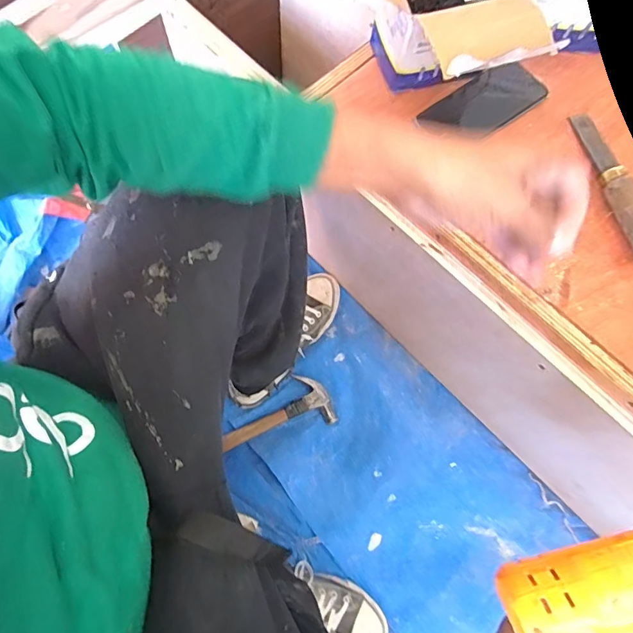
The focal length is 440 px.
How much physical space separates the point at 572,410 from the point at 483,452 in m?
0.258

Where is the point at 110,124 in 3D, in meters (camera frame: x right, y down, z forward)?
(-0.138, -0.127, 0.283)

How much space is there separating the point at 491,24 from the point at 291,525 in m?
0.729

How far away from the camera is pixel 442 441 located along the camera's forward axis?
2.490 feet

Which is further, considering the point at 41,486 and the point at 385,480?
the point at 385,480

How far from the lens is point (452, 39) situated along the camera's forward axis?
45.1 cm

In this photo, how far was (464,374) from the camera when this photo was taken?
706 mm

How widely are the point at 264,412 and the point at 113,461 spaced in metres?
0.444

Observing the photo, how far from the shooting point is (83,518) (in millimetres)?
298

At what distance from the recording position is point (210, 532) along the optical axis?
0.334m

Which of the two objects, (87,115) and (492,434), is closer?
(87,115)

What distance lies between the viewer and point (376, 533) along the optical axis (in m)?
0.733

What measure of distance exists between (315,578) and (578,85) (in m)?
0.758

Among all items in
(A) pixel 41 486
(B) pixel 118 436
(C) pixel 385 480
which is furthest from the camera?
(C) pixel 385 480

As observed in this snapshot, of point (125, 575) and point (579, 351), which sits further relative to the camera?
point (579, 351)

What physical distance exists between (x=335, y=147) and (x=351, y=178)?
25 mm

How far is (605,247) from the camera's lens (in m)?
0.521

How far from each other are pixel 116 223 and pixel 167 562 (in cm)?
30.6

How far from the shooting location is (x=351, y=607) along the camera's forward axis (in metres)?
0.667

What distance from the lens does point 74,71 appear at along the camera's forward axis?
25.9cm

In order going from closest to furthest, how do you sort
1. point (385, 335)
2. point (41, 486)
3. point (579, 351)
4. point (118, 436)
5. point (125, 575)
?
point (41, 486) → point (125, 575) → point (118, 436) → point (579, 351) → point (385, 335)

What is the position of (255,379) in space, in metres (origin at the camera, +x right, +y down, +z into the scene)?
(-0.098, 0.099, 0.681)

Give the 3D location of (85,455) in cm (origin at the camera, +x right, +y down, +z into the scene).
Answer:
(-18.3, 11.0, 32.8)
